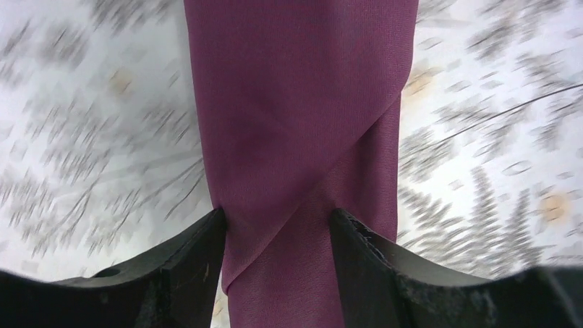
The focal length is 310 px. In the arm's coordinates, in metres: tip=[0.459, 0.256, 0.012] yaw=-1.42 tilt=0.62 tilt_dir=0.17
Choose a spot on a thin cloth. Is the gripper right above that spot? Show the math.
Thin cloth: pixel (300, 63)
Spot straight below the gripper: (277, 215)
Offset right in the picture ~ 0.010 m
Offset up in the picture ~ 0.068 m
Picture right, in the arm's axes = (cos(yaw), sin(yaw)) = (cos(-1.42), sin(-1.42)) = (0.150, -0.989)
Picture up, in the arm's axes = (-sin(yaw), cos(yaw)) = (0.989, 0.150)
Move = offset right * picture right + offset up * picture up = 0.010 * (0.150, -0.989) + 0.068 * (0.989, 0.150) = (0.069, 0.000) m
Goal = tip + move = (0.459, 0.256) + (0.069, 0.000) = (0.528, 0.256) m
Length of the move = sqrt(0.069**2 + 0.000**2) = 0.069 m
Lined up (within 0.02 m)? 0.069 >= 0.02, so no
